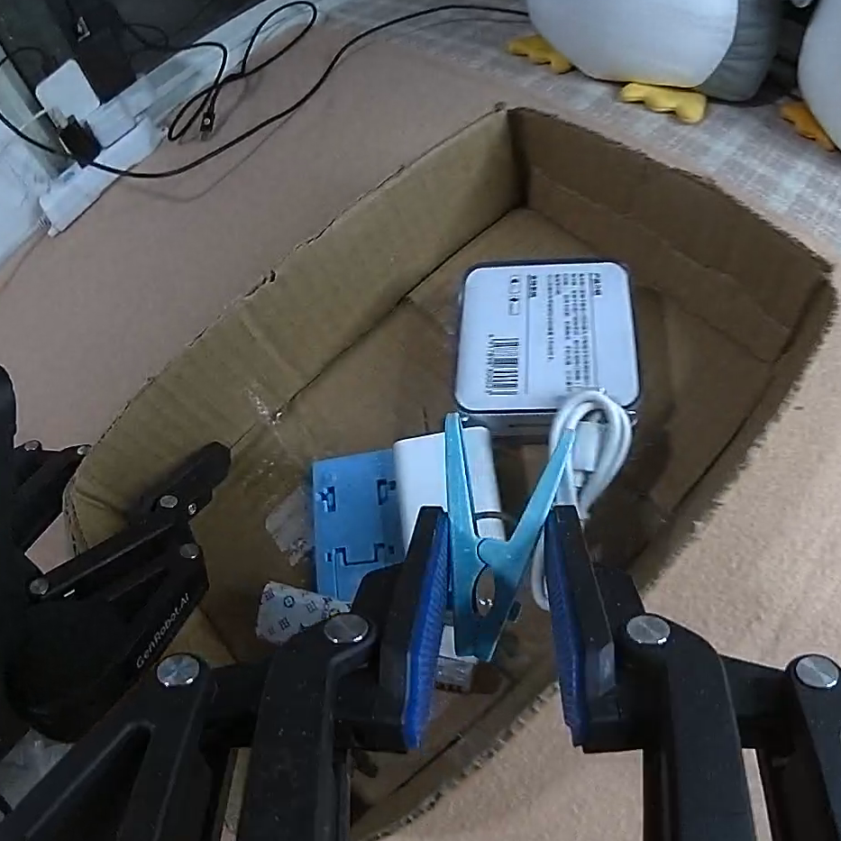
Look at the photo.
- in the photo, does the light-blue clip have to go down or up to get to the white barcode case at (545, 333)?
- up
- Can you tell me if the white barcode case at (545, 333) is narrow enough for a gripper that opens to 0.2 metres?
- yes
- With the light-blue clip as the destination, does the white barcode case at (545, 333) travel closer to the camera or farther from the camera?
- closer
